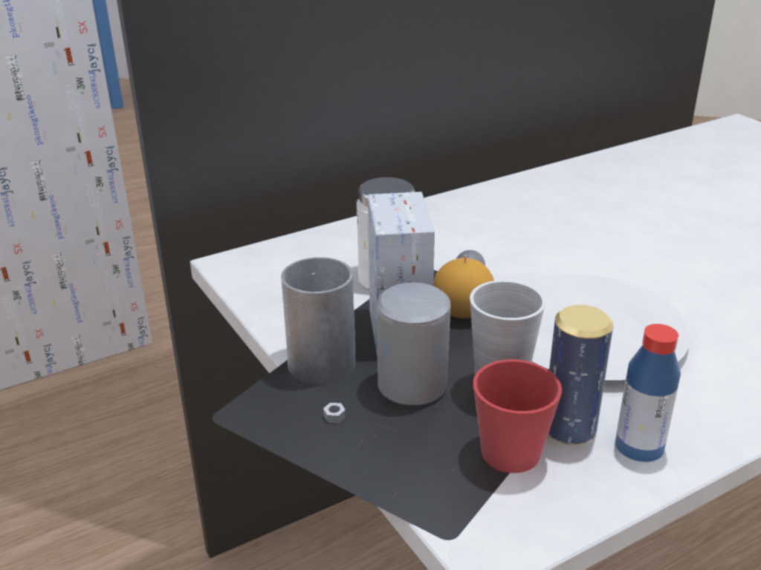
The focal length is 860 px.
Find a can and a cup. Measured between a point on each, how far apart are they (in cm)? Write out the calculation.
Can: pixel (580, 371), depth ≈ 78.7 cm
Cup: pixel (504, 331), depth ≈ 83.5 cm
Difference across the image ≈ 7.1 cm
Depth difference = 83.5 - 78.7 = 4.8 cm
Total distance = √(difference across the image² + depth difference²) = √(7.1² + 4.8²) = 8.6 cm
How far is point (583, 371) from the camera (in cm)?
78.6
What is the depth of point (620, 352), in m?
0.96
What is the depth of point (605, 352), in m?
0.78
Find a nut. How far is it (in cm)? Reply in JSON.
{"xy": [334, 413], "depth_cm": 86.6}
